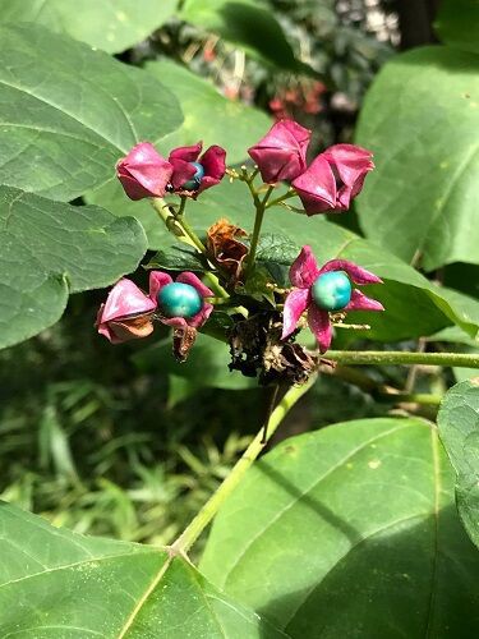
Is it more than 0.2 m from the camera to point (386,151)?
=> Yes.
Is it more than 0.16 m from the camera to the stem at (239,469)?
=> Yes.
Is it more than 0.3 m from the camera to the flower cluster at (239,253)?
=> No.
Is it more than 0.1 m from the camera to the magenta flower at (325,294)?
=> Yes.
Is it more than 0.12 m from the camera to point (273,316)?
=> Yes.
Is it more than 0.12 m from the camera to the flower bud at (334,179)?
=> Yes.
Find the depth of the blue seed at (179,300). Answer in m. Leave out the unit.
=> 0.237
